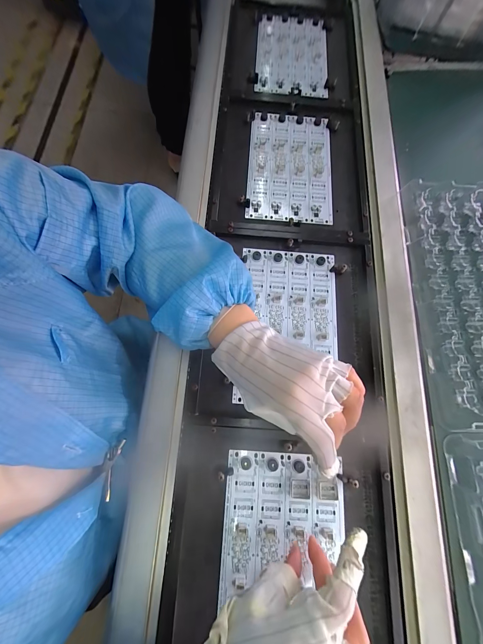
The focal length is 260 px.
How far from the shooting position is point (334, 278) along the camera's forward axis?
0.37 meters

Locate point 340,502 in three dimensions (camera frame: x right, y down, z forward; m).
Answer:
(0.108, 0.198, 0.285)

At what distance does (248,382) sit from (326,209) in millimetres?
305

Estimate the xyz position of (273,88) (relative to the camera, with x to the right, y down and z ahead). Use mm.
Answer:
(57, -421, 469)

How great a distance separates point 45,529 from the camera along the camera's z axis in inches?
7.30

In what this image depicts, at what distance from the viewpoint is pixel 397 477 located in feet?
0.93

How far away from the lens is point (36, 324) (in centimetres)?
21.6

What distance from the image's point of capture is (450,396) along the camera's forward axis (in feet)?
1.01

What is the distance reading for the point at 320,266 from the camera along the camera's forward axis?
368 mm

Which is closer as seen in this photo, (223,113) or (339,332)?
(339,332)

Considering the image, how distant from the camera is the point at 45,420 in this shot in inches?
7.69

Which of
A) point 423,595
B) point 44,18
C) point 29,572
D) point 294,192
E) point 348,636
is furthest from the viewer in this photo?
point 44,18

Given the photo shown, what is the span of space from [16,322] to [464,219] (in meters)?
0.54

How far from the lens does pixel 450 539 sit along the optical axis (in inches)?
10.84

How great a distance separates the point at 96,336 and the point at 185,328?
0.11 m

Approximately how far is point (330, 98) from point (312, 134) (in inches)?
3.45

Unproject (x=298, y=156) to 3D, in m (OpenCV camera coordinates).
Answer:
(0.093, -0.271, 0.425)

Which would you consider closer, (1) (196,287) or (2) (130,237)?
(1) (196,287)

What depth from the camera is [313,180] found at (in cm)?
40.9

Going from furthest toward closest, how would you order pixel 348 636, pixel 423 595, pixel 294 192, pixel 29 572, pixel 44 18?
pixel 44 18 > pixel 294 192 > pixel 423 595 > pixel 348 636 > pixel 29 572

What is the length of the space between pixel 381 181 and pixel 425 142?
136 millimetres

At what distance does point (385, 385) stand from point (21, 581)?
14.29 inches
